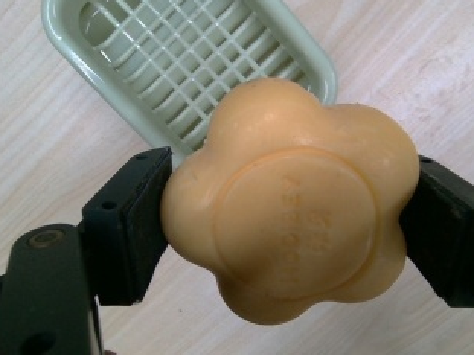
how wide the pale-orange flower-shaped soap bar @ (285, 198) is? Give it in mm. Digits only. 64
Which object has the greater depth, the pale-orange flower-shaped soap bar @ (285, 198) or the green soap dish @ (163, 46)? green soap dish
